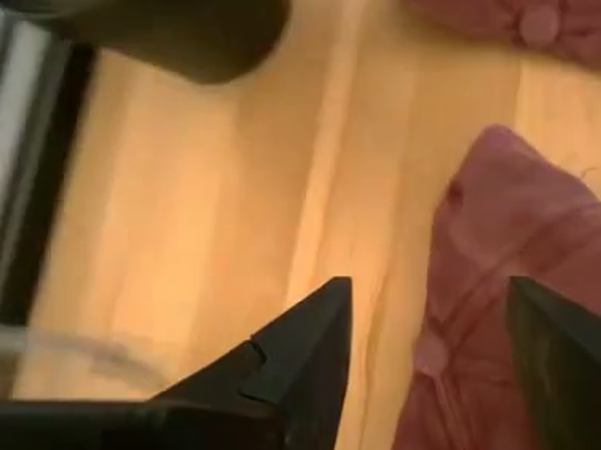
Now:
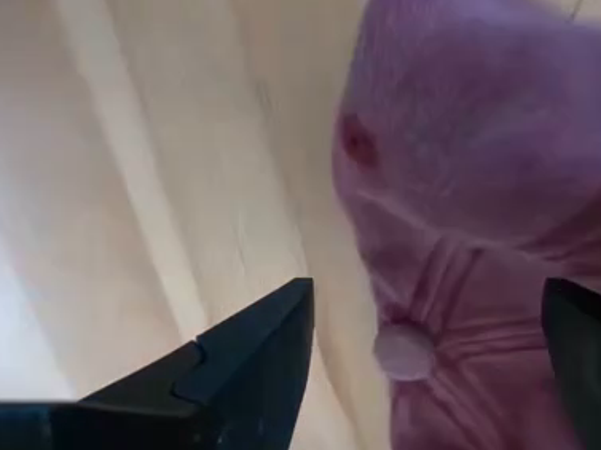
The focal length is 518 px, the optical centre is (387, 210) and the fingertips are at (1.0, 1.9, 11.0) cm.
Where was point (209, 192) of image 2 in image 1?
[351, 211]
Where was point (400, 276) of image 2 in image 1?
[447, 301]
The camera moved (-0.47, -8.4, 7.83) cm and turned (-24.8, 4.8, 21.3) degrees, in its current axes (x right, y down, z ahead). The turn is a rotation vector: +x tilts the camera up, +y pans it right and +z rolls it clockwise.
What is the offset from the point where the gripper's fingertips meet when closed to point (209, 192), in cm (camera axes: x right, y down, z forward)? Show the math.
Same point in image 1: (351, 211)
Lens distortion: small
Corrected for the turn = (351, 211) rotated by (24.8, -4.8, -21.3) degrees = (260, 0)
Parallax in y = 0 − 192 = -192 px
Pixels from centre = 0 − 210 = -210 px
Depth = (focal length × move down − pixels from centre × move ahead) ÷ parallax = (518 × (-8.4) − (-210) × 7.83) ÷ (-192) = (-4351.2 − (-1644.3)) ÷ (-192) = -2706.9 ÷ (-192) = 14.1 cm
Right of the camera = (x − centre x) × depth ÷ focal length = (209 − 387) × 14.1 ÷ 518 = -4.8 cm
Down from the camera = (y − centre y) × depth ÷ focal length = (192 − 210) × 14.1 ÷ 518 = -0.5 cm
From the fingertips = (right, down, depth) − fingertips = (-4.8, -0.5, 14.1) − (1.0, 1.9, 11.0) = (-5.8, -2.4, 3.1) cm
Would the fingertips close on that exact spot? no
